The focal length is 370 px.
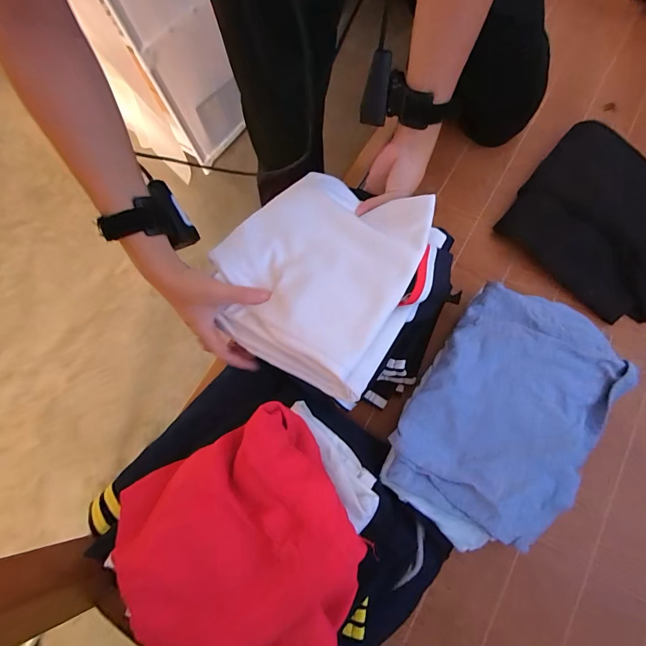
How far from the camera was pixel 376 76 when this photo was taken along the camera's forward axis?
0.407m

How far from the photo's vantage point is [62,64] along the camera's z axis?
0.308 metres

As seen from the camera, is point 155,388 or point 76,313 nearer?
point 155,388

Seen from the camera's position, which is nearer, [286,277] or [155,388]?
[286,277]

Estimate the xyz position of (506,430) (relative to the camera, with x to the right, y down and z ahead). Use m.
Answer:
(0.190, 0.111, 0.359)

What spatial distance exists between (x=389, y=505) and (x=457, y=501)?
0.067 meters

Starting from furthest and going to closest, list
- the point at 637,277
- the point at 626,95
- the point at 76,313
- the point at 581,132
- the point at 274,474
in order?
the point at 76,313 → the point at 626,95 → the point at 581,132 → the point at 637,277 → the point at 274,474

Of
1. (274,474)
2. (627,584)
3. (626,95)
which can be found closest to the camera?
(274,474)

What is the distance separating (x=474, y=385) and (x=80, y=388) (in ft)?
3.092

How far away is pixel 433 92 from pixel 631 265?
34.4 cm

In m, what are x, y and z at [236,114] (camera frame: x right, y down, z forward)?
(-0.238, -0.596, 1.109)

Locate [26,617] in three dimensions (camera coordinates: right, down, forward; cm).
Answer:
(-25.1, 25.4, 33.6)

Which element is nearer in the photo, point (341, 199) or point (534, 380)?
point (534, 380)

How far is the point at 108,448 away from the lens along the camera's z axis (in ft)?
2.883

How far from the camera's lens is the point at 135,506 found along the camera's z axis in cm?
34.6

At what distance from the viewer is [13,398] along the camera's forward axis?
0.961 m

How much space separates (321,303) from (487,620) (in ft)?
1.246

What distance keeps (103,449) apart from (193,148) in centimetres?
78.8

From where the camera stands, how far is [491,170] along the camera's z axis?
1.842ft

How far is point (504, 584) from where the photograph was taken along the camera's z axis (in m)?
0.378

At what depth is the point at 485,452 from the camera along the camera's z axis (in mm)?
357

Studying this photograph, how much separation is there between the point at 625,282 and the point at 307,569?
0.504 m

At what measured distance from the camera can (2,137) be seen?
4.047 ft
